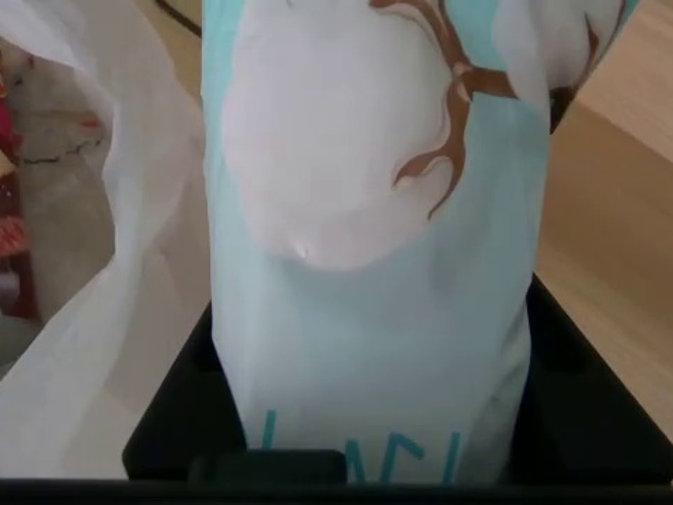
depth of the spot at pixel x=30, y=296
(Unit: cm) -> That's 20.2 centimetres.
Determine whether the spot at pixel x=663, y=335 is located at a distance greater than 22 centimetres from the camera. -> Yes
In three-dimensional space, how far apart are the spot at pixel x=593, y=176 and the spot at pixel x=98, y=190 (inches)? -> I get 14.0 inches.
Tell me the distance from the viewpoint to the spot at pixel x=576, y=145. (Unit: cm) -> Roughly 37.2 centimetres.
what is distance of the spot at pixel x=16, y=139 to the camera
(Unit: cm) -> Estimated at 26.4 centimetres.
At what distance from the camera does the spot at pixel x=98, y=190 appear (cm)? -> Estimated at 25.7 centimetres.
